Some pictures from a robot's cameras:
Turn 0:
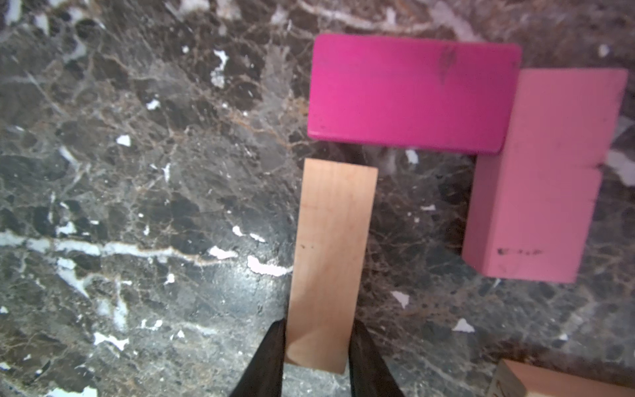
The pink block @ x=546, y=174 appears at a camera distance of 0.068 m.
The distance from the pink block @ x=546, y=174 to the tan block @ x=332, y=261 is 0.071 m.
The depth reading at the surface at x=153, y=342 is 0.111 m.
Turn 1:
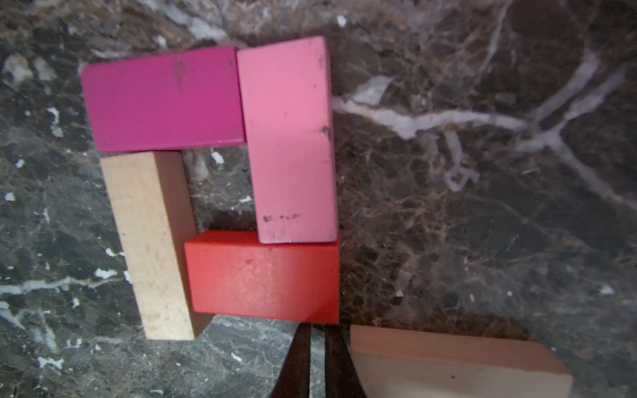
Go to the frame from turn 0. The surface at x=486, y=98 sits 0.066 m from the camera.
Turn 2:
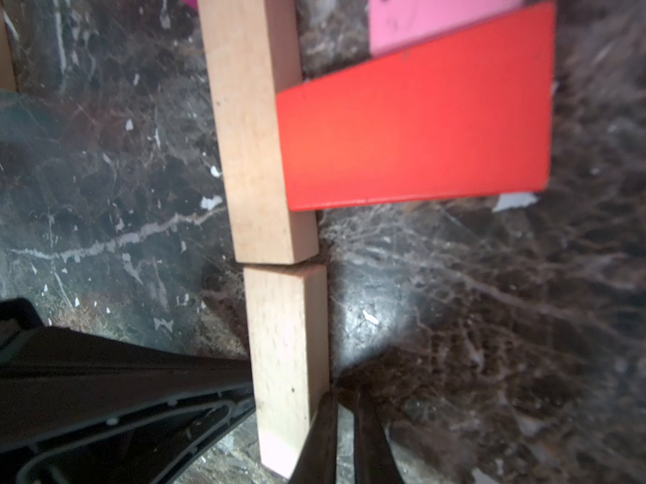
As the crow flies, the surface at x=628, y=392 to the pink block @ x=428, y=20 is 0.088 m.
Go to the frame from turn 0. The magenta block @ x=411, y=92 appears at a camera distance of 0.068 m.
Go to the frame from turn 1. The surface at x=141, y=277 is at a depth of 0.094 m.
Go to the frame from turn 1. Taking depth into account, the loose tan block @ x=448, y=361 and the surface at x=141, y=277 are 0.125 m apart.
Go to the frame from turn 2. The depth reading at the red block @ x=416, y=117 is 0.058 m.
